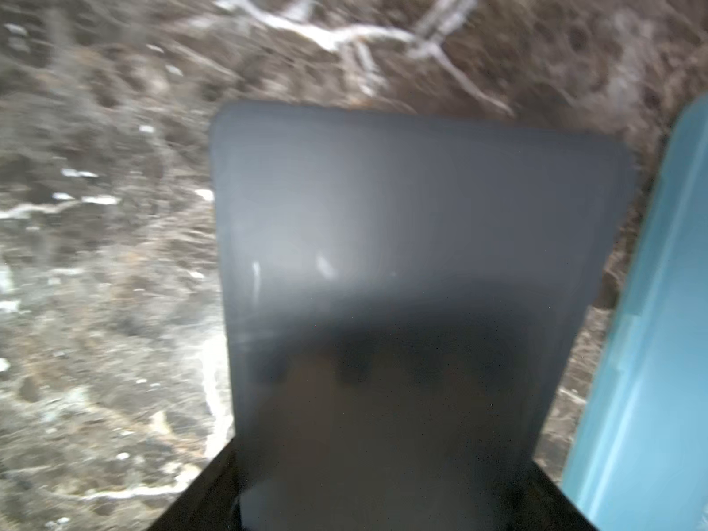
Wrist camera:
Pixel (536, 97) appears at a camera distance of 13.0 cm.
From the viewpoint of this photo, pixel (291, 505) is 6.7 cm away.
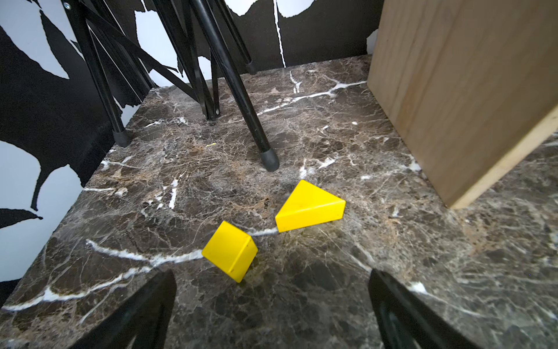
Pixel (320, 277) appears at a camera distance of 15.0 cm.
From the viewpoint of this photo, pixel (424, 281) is 13.9 cm away.
